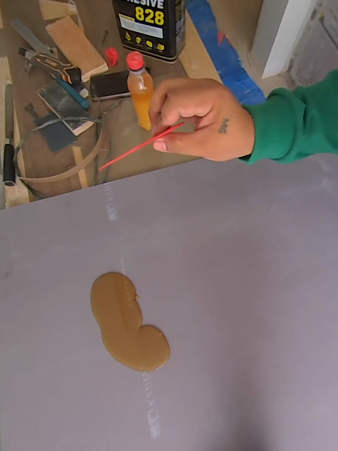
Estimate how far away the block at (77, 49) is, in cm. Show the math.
Opposite edges: (55, 20), (96, 74)
Real span across the view ~ 19.1 cm
Span in pixels = sqrt((96 - 55)**2 + (74 - 20)**2) = 68 px
Focal length ~ 230 px
Distance from the camera = focal length * real span / span in pixels = 230 * 19.1 / 68 = 64.6 cm
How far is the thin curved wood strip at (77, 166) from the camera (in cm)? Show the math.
Opposite edges: (18, 178), (103, 124)
Real span across the view ~ 24.8 cm
Span in pixels = sqrt((103 - 18)**2 + (178 - 124)**2) = 101 px
Distance from the camera = focal length * real span / span in pixels = 230 * 24.8 / 101 = 56.5 cm
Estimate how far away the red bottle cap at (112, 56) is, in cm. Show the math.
Opposite edges: (111, 47), (111, 66)
Real span across the view ~ 5.2 cm
Span in pixels = 66 - 47 = 19 px
Distance from the camera = focal length * real span / span in pixels = 230 * 5.2 / 19 = 62.9 cm
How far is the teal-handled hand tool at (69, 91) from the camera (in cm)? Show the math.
Opposite edges: (54, 75), (88, 109)
Real span across the view ~ 12.7 cm
Span in pixels = sqrt((88 - 54)**2 + (109 - 75)**2) = 48 px
Distance from the camera = focal length * real span / span in pixels = 230 * 12.7 / 48 = 60.9 cm
